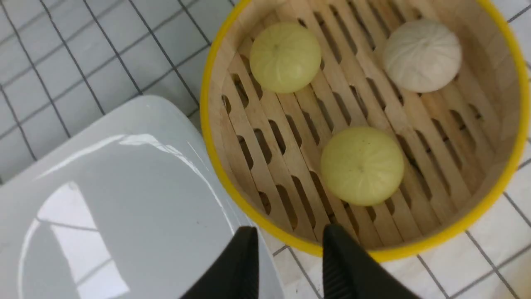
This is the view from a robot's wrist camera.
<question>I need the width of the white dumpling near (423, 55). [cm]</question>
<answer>5.5 cm</answer>
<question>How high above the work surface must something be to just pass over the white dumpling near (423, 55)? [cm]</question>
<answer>6.3 cm</answer>
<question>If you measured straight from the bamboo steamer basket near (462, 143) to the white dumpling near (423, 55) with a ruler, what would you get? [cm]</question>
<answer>7.1 cm</answer>
